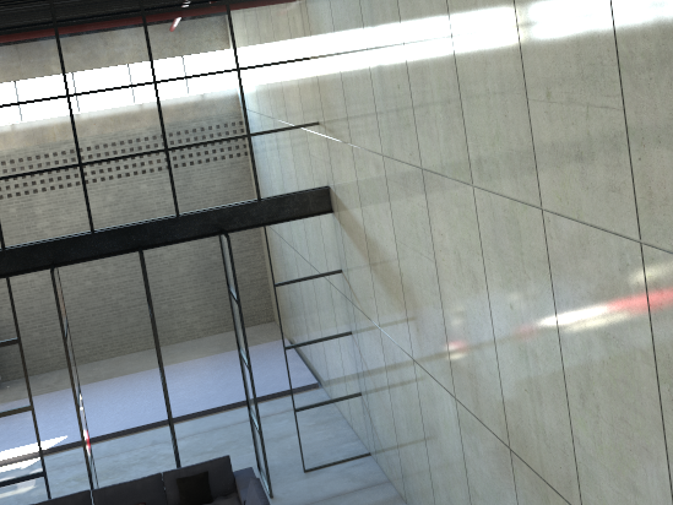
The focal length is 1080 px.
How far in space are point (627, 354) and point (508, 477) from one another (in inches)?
125

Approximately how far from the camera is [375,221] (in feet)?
40.7

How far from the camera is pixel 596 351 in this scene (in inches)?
278

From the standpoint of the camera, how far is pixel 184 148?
14173 mm

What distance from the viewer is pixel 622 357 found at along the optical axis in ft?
22.0

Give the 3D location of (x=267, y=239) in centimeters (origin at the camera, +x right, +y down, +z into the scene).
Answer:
(-91, -19, 1463)

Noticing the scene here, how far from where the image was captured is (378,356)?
13.7 metres

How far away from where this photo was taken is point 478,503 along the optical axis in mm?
10579

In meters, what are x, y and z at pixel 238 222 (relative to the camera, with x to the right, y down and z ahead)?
(-1.29, -0.41, 14.49)

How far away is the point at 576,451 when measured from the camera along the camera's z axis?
7.79 meters

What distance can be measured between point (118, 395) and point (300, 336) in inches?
235

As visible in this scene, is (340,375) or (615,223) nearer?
(615,223)

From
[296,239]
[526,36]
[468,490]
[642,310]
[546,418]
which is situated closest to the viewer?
[642,310]

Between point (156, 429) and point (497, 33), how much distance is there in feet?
39.3

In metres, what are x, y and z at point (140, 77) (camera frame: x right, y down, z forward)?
(-2.51, -2.25, 13.89)

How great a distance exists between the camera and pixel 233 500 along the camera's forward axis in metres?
13.8

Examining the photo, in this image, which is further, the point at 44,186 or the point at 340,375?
the point at 340,375

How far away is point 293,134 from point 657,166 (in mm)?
9114

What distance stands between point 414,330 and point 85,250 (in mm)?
4814

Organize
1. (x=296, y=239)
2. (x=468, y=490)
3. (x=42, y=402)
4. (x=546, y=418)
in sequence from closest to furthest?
(x=546, y=418) → (x=468, y=490) → (x=296, y=239) → (x=42, y=402)

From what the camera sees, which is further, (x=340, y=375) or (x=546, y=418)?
(x=340, y=375)

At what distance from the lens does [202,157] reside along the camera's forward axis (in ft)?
46.7

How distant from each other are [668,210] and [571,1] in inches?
57.4
